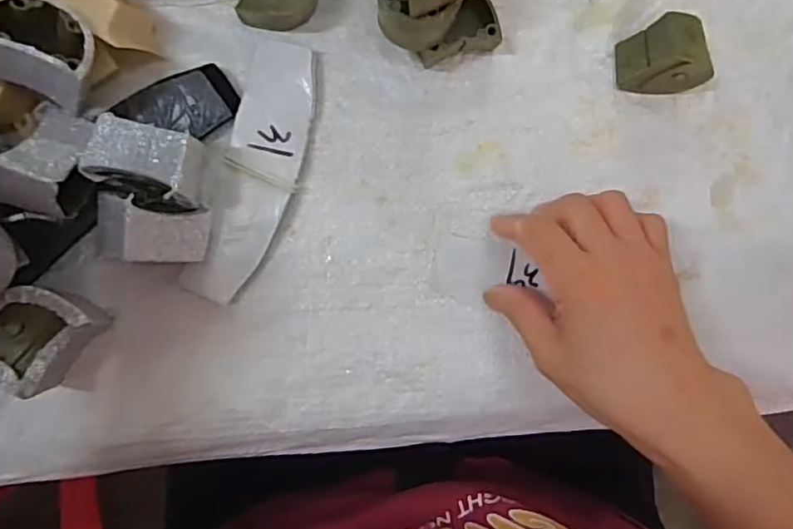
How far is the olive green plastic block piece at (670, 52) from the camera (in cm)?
34.5
